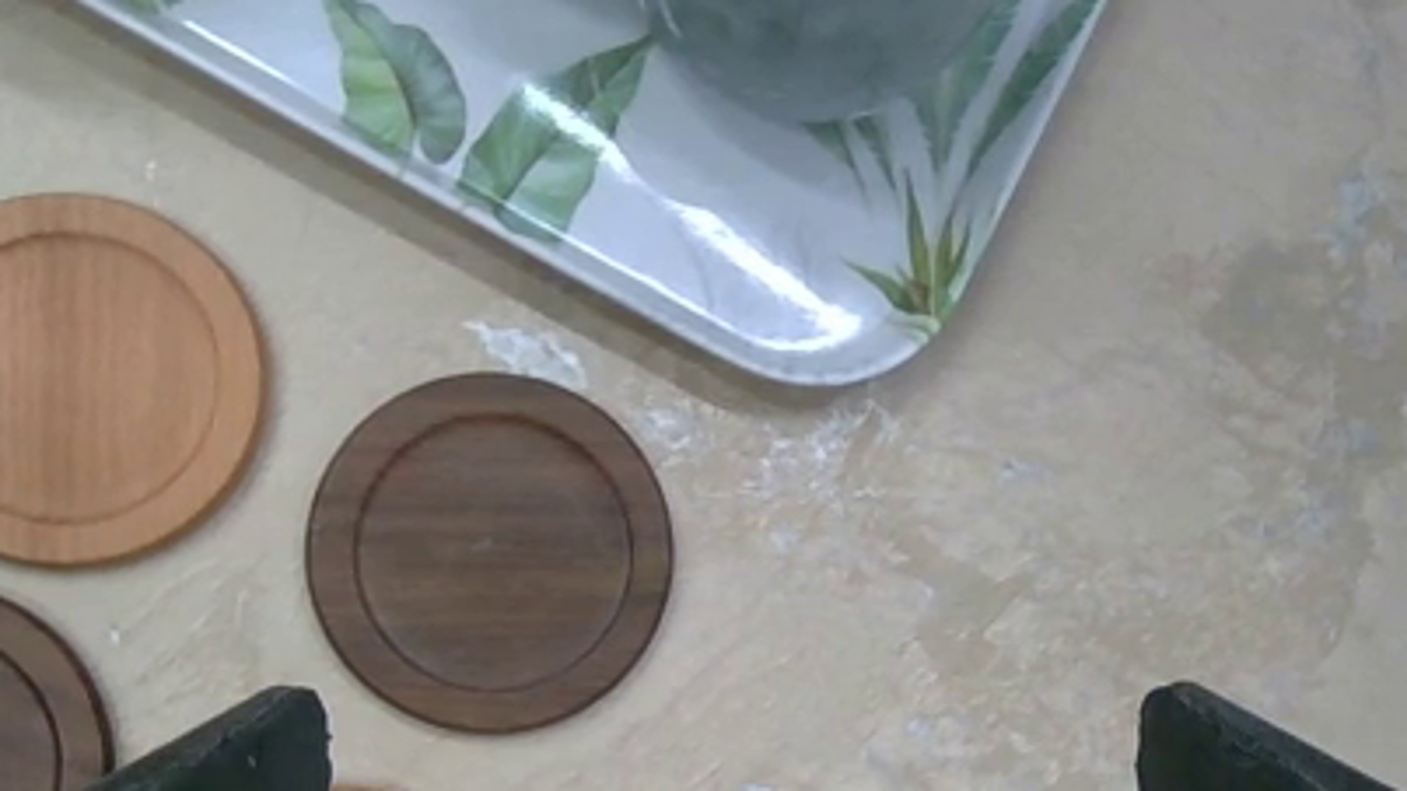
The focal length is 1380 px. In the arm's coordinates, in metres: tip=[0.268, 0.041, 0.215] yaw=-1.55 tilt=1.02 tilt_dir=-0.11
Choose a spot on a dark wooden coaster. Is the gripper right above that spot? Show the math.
Dark wooden coaster: pixel (488, 544)
Going straight down, the gripper lands at: (568, 719)
Offset right in the image ≈ -0.020 m
Offset up in the image ≈ 0.042 m
Image right, in the arm's axes = (cos(yaw), sin(yaw)) = (cos(-1.55), sin(-1.55)) = (0.021, -1.000)
Image up, in the arm's axes = (-sin(yaw), cos(yaw)) = (1.000, 0.021)
Move = offset right × image right + offset up × image up = -0.020 × (0.021, -1.000) + 0.042 × (1.000, 0.021) = (0.042, 0.021) m
New position = tip + move = (0.268, 0.041) + (0.042, 0.021) = (0.310, 0.062) m
Distance to move = √(0.042² + 0.021²) = 0.047 m
Lined up (within 0.02 m)? 0.047 ≥ 0.02, so no
